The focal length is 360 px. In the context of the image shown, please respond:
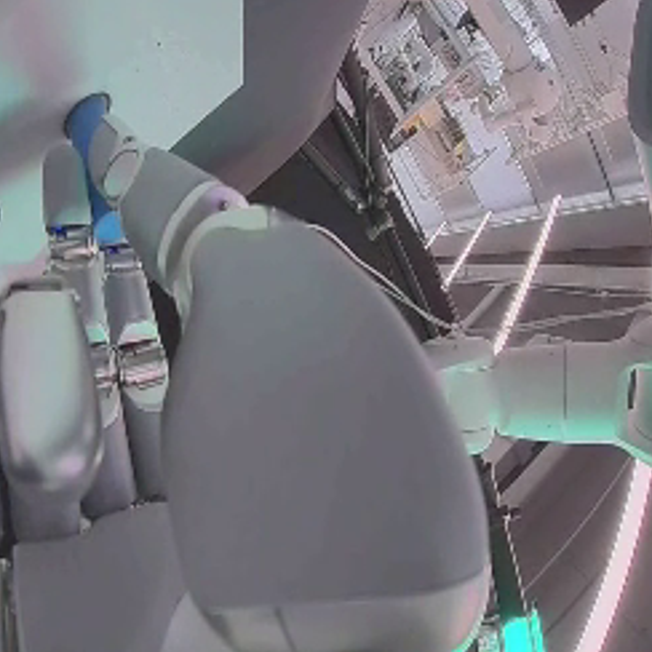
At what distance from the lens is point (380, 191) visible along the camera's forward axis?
2.267 ft

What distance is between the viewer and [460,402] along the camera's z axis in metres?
0.442

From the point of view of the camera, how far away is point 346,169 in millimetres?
709

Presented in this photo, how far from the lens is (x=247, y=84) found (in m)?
0.225

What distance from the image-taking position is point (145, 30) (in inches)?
4.03

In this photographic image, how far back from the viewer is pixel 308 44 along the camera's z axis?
9.92 inches

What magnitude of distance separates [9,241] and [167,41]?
0.352 ft

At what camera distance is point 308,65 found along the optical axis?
29.3 cm

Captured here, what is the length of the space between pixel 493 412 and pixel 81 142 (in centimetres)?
46.9

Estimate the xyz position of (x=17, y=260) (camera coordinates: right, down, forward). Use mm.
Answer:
(-161, -26, 142)

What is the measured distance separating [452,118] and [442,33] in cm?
72.7

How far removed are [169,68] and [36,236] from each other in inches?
3.91

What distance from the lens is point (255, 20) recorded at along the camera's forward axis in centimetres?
16.3

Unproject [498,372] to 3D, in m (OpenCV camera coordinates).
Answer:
(0.216, 0.047, 0.443)

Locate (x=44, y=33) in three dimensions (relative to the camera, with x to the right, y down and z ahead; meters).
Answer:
(-0.072, -0.066, 0.064)

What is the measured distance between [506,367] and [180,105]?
1.403ft

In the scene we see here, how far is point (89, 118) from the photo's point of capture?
97 mm
